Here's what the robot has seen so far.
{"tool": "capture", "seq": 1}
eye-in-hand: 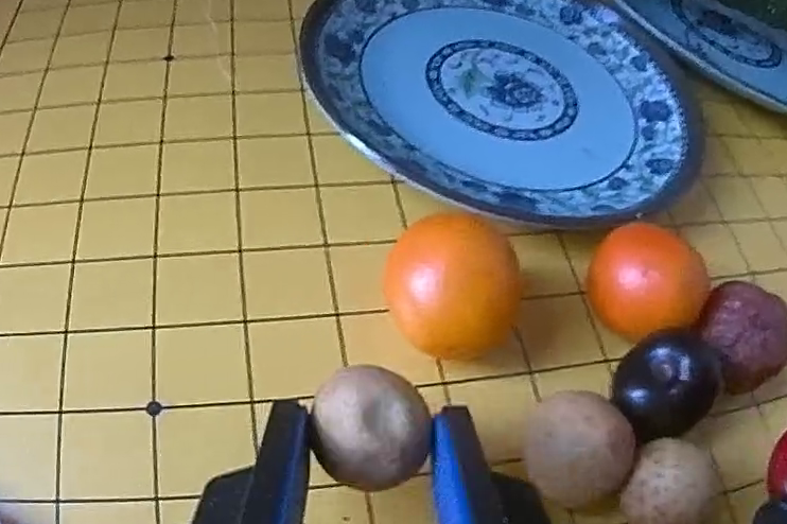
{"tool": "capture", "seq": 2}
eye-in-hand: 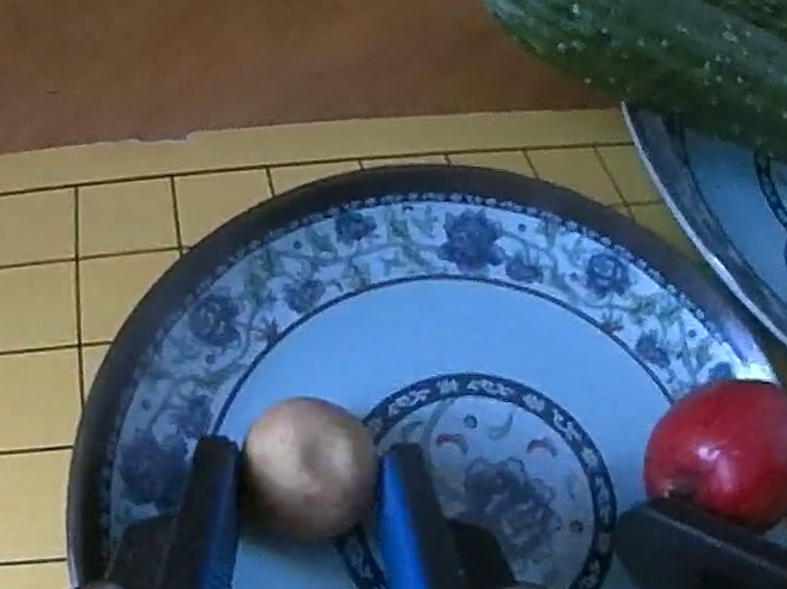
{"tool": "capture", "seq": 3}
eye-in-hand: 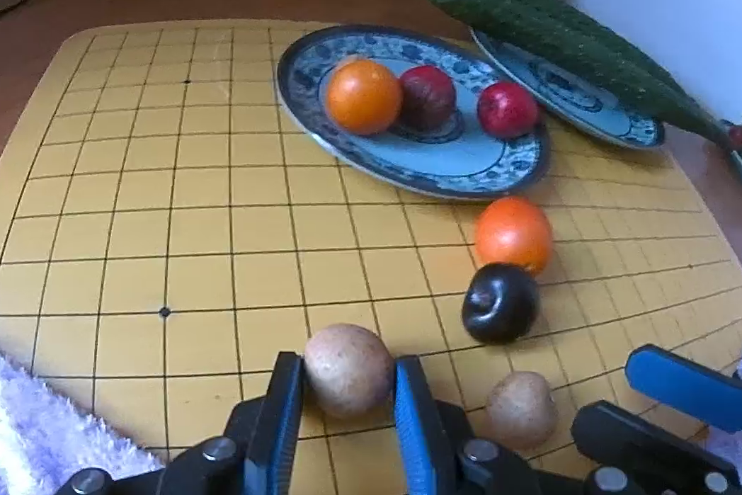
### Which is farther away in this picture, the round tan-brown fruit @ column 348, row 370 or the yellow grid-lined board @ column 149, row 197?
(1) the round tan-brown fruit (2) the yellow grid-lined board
2

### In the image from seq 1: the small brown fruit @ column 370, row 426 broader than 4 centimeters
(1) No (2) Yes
1

